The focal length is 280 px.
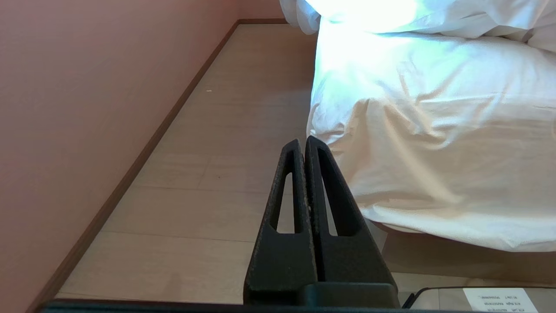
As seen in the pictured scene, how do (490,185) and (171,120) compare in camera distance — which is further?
(171,120)

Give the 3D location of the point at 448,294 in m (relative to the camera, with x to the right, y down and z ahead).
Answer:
(0.305, 0.250, 0.532)

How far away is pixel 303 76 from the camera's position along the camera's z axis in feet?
5.381

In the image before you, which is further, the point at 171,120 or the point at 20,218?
the point at 171,120

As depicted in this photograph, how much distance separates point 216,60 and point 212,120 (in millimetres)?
706

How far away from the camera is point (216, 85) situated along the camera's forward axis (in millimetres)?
1597

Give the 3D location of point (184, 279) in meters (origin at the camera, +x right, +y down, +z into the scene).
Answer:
(-0.271, 0.323, 0.764)

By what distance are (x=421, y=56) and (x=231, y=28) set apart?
212.8 centimetres

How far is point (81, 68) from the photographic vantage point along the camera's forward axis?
2.667ft

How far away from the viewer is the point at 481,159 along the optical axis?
445 mm

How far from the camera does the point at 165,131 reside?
1284 millimetres

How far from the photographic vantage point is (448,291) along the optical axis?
1.765ft

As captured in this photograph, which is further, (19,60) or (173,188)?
(173,188)

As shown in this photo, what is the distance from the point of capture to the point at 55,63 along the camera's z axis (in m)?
0.732

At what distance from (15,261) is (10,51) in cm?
47.4

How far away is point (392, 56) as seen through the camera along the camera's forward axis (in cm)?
45.6

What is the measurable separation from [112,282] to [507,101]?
3.143 feet
